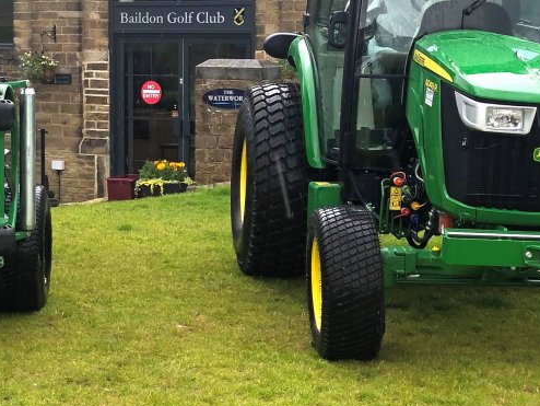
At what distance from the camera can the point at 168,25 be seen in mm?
16001

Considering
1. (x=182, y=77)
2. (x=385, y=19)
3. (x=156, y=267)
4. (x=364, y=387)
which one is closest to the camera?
(x=364, y=387)

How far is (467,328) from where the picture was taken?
6383 mm

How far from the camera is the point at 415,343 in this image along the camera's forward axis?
6.02m

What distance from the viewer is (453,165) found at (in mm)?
5425

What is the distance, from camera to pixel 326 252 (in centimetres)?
528

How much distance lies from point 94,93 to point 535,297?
1036cm

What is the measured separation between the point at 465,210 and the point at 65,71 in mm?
11923

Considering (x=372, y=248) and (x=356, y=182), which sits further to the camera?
(x=356, y=182)

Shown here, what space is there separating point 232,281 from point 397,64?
206cm

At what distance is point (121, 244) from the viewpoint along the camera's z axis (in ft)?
28.5

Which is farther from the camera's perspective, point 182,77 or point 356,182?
point 182,77

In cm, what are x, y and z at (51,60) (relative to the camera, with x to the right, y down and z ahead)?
(-322, -210, 1646)

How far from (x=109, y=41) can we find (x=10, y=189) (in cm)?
1057

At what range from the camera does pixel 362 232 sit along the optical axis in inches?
210

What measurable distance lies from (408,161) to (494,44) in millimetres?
772

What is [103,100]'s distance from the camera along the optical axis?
16420 millimetres

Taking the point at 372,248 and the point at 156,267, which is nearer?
the point at 372,248

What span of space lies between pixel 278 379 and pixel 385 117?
5.28ft

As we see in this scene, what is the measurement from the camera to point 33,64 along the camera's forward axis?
53.6 ft

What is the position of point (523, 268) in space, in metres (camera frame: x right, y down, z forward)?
(1.13, 0.29, 5.32)

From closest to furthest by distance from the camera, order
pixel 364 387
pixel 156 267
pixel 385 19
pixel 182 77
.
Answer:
pixel 364 387 → pixel 385 19 → pixel 156 267 → pixel 182 77

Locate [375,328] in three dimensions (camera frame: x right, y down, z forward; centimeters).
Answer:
(48, 58, 540)
